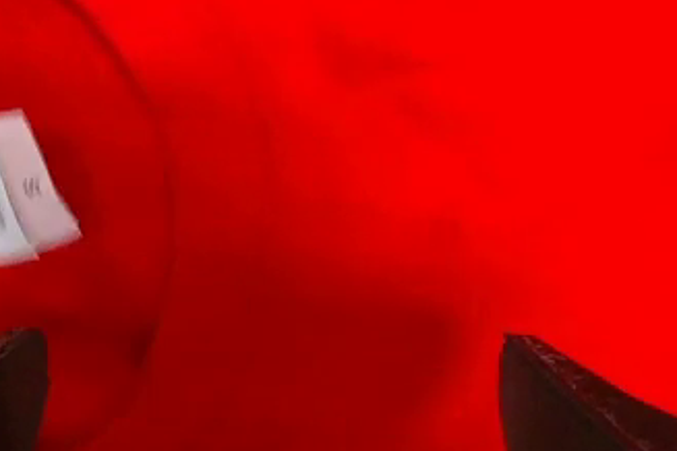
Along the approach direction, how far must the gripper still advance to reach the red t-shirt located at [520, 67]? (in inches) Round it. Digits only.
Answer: 2
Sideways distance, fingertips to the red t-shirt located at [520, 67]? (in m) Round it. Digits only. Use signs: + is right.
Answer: 0.05
